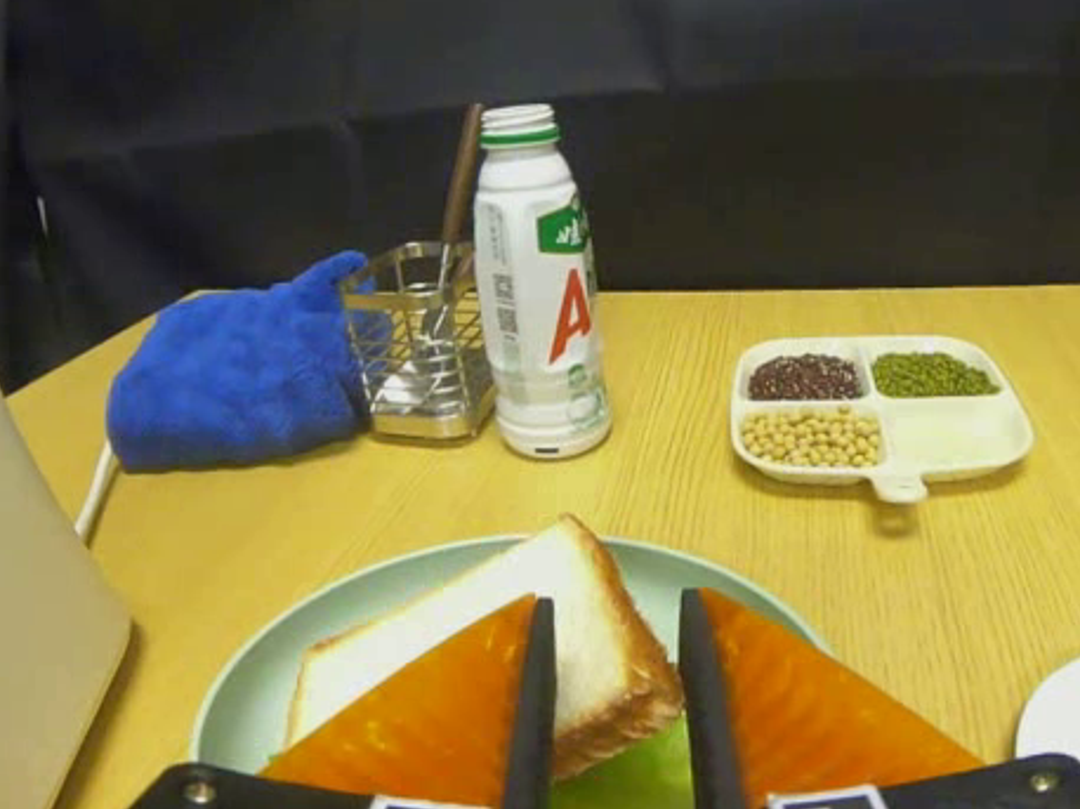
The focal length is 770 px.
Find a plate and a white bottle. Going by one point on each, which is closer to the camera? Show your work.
Plate: at (244, 711), depth ≈ 19.9 cm
White bottle: at (536, 239), depth ≈ 37.5 cm
Comparison: 19.9 < 37.5
Closer to the camera: plate
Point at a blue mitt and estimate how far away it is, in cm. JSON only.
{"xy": [232, 392], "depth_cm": 40.6}
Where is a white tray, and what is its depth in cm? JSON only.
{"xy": [944, 435], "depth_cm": 38.1}
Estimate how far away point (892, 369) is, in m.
0.461
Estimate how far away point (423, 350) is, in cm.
43.4
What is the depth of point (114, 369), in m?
0.562
